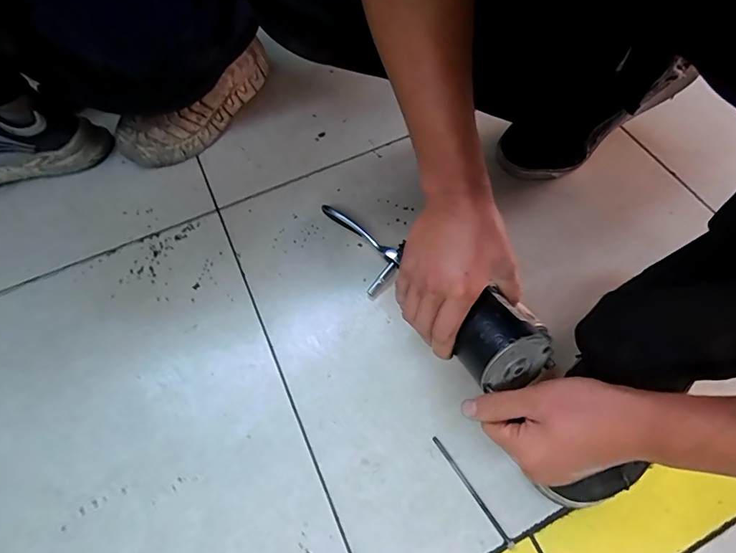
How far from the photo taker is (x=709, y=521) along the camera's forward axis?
41.5 cm

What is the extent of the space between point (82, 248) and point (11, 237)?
0.106 m

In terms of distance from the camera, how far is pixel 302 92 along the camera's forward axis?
2.444 feet

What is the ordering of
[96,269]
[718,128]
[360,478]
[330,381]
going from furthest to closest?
[718,128] > [96,269] > [330,381] > [360,478]

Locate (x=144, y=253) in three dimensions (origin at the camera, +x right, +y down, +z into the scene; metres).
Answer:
(-0.300, -0.031, 0.602)

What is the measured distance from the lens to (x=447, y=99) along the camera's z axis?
1.183ft

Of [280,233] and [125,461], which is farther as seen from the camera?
[280,233]

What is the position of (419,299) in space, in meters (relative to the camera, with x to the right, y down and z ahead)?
(0.048, 0.021, 0.408)

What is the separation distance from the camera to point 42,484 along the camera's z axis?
18.21 inches

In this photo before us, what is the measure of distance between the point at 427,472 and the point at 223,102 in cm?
59.3

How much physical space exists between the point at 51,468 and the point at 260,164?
446 millimetres

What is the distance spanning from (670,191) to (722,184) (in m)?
0.074

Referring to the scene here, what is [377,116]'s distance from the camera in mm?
700

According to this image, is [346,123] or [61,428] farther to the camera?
[346,123]

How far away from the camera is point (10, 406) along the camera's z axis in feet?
1.667

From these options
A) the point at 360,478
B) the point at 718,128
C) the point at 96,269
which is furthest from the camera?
the point at 718,128

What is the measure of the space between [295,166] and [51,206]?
353 millimetres

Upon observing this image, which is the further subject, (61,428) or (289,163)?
(289,163)

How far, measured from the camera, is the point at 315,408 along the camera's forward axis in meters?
0.490

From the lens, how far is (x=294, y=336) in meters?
0.536

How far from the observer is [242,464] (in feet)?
1.511

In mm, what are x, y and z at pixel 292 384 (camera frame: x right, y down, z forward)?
(-86, 124, 505)

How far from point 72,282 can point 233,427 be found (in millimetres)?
297
